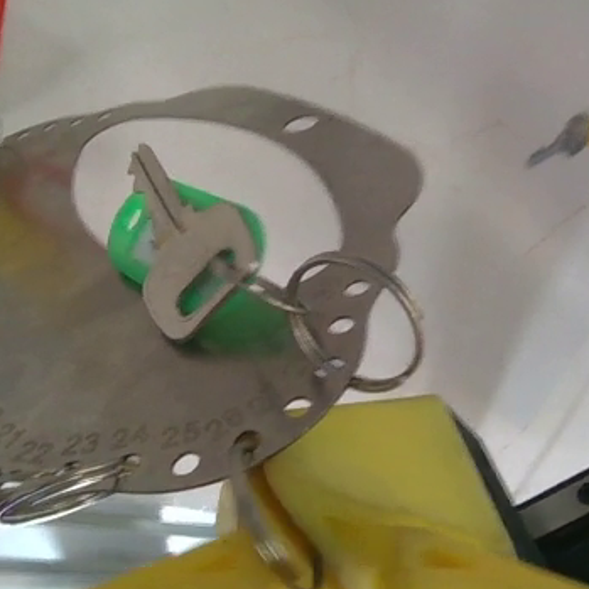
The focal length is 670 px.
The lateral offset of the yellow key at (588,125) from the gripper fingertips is 0.165 meters to the right.
